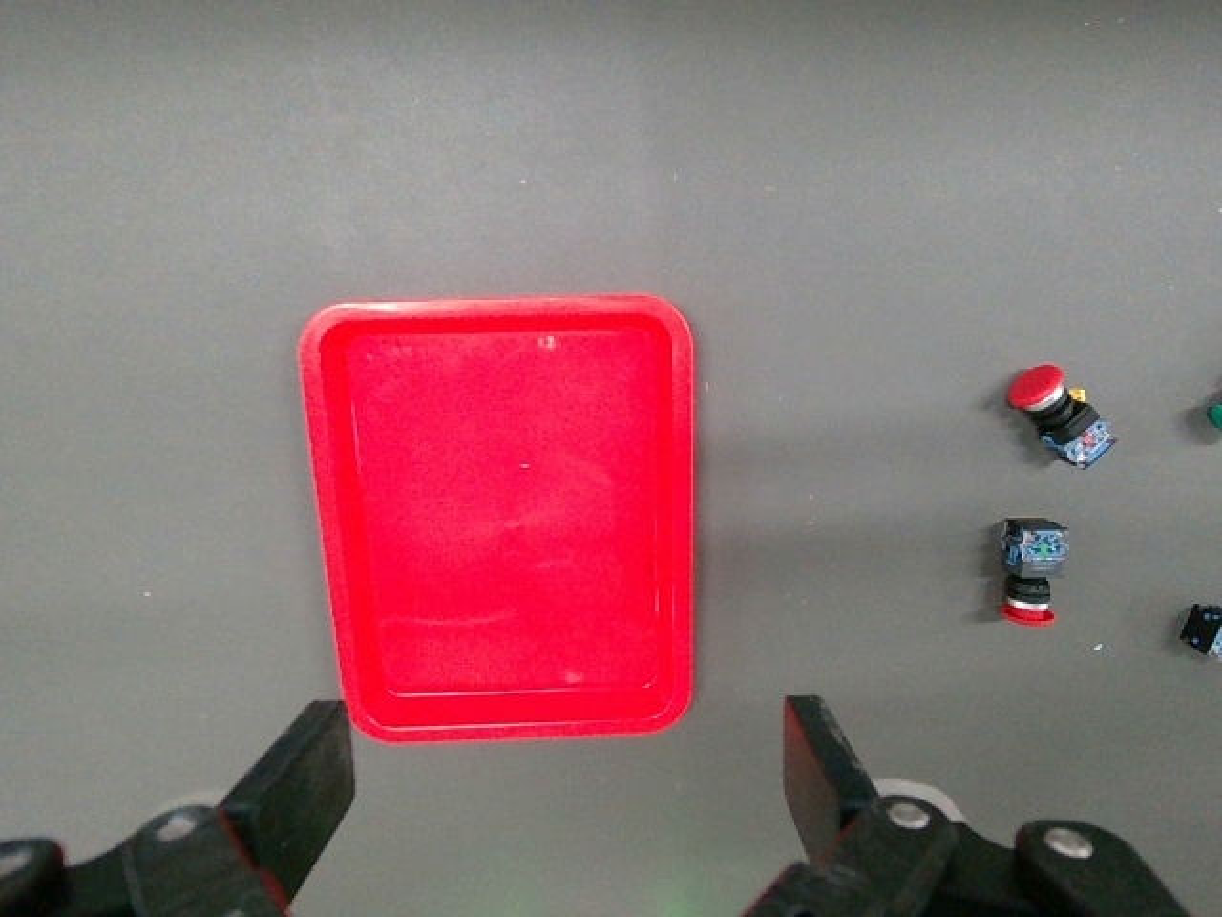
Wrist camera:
### If a marble started at the red-capped button at x=1037, y=383 and rolled straight toward the right edge of the photo, would it cross the photo's centre line?
A. yes
B. no
B.

### To tow the red-capped button at x=1037, y=383 toward the nearer side edge of the picture, do you pull it right?
A. yes
B. no
A.

